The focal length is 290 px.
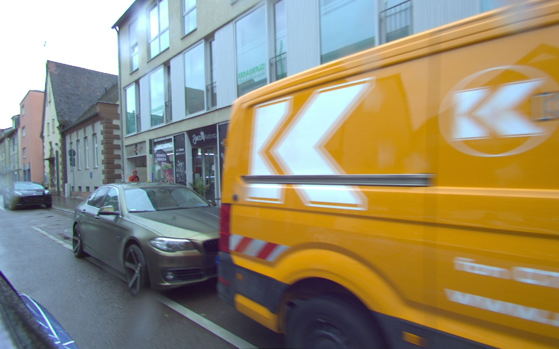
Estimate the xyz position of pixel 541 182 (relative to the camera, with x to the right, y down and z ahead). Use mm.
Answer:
(1111, 38, 1210)

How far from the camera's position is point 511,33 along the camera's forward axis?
52.8 inches

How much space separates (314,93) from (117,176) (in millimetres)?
19690

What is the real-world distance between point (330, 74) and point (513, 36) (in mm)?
904

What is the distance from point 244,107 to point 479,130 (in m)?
1.74

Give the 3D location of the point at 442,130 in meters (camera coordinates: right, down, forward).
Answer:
(0.86, -0.21, 1.49)

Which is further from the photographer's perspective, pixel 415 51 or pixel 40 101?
pixel 40 101

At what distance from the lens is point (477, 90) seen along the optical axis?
4.67 ft

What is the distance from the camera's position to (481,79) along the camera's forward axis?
141 centimetres

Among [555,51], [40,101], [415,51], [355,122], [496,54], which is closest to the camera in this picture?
[555,51]

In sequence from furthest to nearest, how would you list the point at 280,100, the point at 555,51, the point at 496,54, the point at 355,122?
the point at 280,100 → the point at 355,122 → the point at 496,54 → the point at 555,51

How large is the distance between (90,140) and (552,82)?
933 inches

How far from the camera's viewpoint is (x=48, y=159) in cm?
2897

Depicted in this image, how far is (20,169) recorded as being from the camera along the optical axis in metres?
43.8

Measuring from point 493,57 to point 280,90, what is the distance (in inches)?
53.9

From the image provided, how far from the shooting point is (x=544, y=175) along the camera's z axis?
1.22 meters

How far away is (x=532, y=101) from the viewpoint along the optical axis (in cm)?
128

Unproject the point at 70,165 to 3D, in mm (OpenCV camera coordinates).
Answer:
(-16973, -692, 24134)

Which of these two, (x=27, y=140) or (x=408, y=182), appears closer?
(x=408, y=182)

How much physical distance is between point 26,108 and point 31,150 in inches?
256

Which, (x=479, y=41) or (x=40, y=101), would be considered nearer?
(x=479, y=41)

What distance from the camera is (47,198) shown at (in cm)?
1630

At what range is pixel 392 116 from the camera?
1611 millimetres
